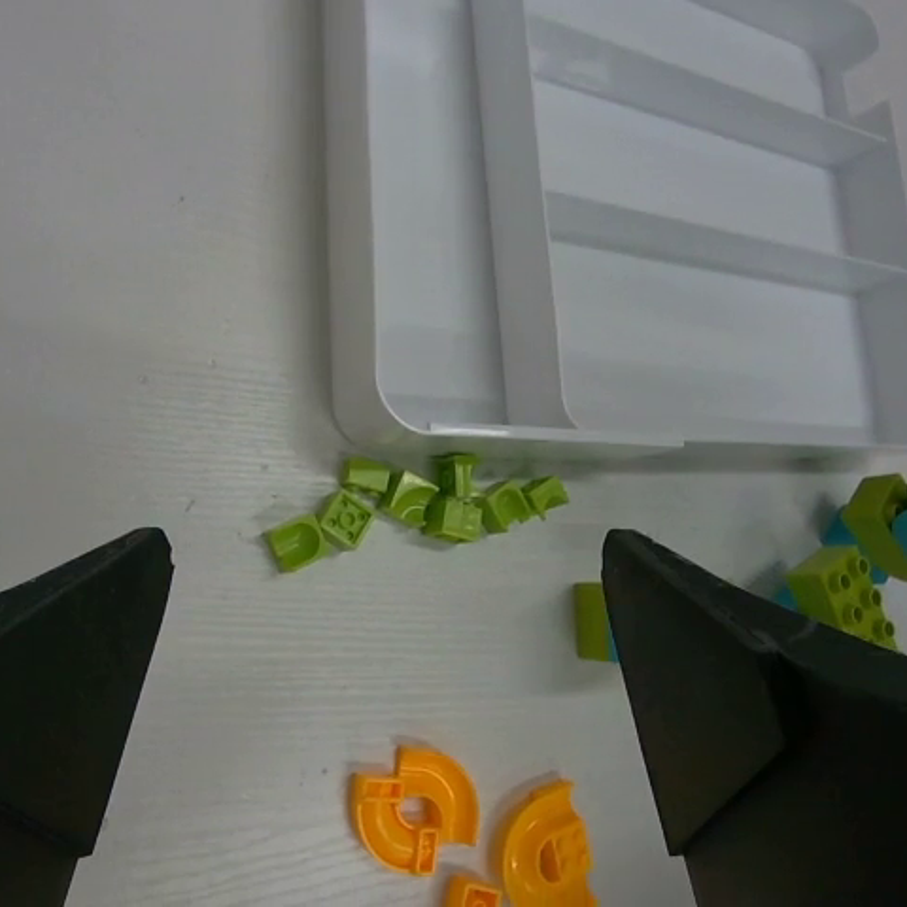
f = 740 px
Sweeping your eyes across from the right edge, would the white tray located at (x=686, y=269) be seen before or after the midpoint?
before
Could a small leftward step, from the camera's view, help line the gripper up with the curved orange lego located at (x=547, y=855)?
no
